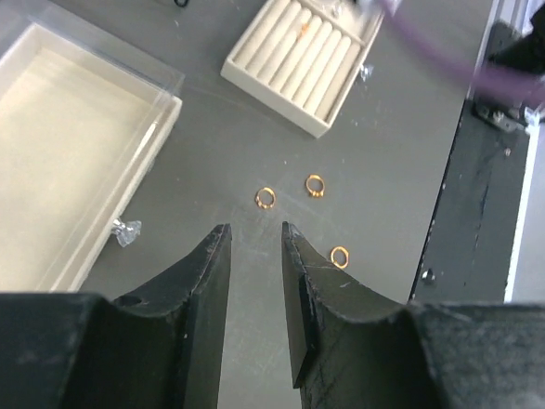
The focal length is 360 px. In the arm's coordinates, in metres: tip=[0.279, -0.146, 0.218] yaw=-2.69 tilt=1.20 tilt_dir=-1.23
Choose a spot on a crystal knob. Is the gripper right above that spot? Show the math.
Crystal knob: at (126, 231)
Going straight down, the gripper lands at: (200, 274)
Offset right in the image ≈ -0.064 m
Offset up in the image ≈ 0.027 m
Image right, in the arm's axes = (cos(yaw), sin(yaw)) = (cos(-2.69), sin(-2.69)) = (-0.900, -0.436)
Image up, in the arm's axes = (-sin(yaw), cos(yaw)) = (0.436, -0.900)
Move = offset right × image right + offset up × image up = -0.064 × (-0.900, -0.436) + 0.027 × (0.436, -0.900) = (0.069, 0.004) m
New position = tip + move = (0.279, -0.146) + (0.069, 0.004) = (0.348, -0.142) m
Distance to move = √(0.069² + 0.004²) = 0.069 m
Lined up (within 0.02 m)? 0.069 ≥ 0.02, so no
